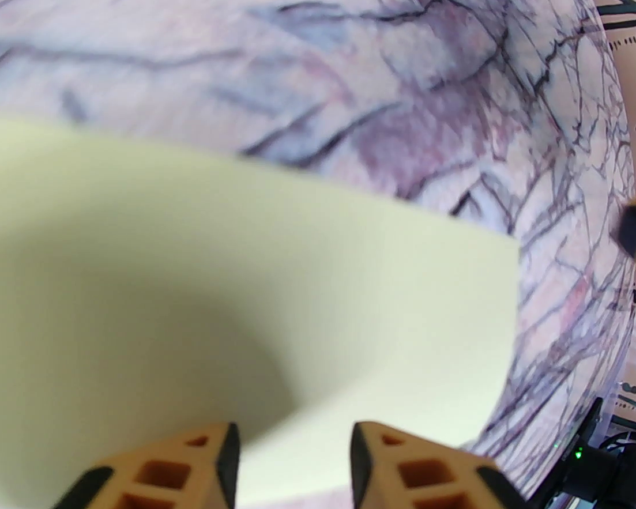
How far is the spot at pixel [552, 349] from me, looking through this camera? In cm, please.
21.1 cm

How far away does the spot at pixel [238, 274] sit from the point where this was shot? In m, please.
0.092 m

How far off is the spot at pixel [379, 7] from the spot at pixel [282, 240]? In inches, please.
3.3 in

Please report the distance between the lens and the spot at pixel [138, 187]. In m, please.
0.077 m

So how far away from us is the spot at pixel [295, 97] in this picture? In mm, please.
94 mm

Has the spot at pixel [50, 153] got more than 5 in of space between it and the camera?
No

